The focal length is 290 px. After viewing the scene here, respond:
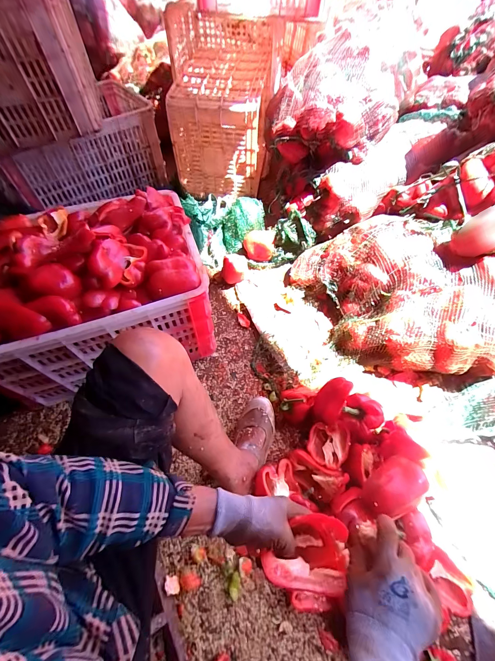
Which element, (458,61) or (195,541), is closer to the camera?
(195,541)

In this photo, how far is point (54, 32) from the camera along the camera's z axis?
603 mm

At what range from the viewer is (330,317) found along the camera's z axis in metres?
0.877

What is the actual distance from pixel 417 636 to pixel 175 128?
122.5cm

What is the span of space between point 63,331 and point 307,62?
108.5cm

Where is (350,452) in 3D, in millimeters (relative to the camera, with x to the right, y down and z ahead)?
(221, 261, 627)

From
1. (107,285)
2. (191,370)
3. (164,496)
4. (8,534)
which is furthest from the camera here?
(107,285)

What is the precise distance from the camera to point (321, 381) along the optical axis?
0.769 m

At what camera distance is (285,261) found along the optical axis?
38.97 inches

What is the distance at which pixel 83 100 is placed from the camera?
2.433 feet

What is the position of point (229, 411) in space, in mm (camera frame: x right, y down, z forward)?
(-46, 208, 757)

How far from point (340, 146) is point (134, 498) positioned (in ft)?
3.321

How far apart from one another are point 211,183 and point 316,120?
0.420m

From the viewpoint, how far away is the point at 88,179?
3.217ft

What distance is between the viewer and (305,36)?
110.6cm

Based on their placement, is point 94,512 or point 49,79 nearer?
point 94,512

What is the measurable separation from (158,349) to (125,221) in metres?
0.407

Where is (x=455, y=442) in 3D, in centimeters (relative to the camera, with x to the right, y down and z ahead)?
(50.9, 27.3, 71.4)

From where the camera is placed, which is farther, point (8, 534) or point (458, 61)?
point (458, 61)

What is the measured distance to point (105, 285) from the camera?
1.842ft

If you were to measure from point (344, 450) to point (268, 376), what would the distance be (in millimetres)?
259

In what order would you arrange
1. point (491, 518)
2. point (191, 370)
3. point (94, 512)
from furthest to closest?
1. point (491, 518)
2. point (191, 370)
3. point (94, 512)

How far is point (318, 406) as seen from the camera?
26.96 inches
